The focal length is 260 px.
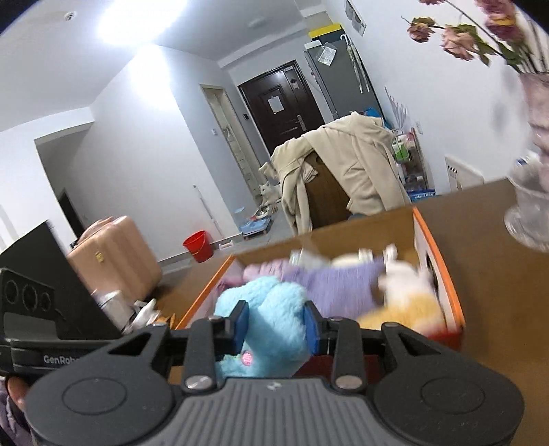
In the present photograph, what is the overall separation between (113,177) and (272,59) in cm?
327.6

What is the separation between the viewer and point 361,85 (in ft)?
7.386

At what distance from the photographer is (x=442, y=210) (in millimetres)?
413

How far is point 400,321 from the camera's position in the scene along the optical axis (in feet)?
0.646

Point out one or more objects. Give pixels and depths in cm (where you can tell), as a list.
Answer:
- clear glass bowl (528, 213)
- box (442, 274): 20.2 cm
- wooden table (494, 274): 23.3 cm
- beige coat (346, 171): 94.7 cm

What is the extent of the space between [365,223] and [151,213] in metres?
3.255

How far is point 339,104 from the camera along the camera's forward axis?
2.432 metres

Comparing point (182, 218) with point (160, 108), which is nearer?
point (160, 108)

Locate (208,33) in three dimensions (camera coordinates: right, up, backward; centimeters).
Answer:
(-89.5, 284.7, -241.2)

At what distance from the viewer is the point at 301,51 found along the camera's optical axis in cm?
342.6

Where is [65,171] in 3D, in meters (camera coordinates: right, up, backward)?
(-3.535, 1.286, -3.040)

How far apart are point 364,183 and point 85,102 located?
12.013 feet

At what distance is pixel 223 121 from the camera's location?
3.447 meters

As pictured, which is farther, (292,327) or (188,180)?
(188,180)

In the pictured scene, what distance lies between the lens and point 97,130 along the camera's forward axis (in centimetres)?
259.6

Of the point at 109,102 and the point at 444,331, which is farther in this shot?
the point at 109,102

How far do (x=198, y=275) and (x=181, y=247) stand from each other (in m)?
2.794

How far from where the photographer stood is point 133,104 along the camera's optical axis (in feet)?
7.714
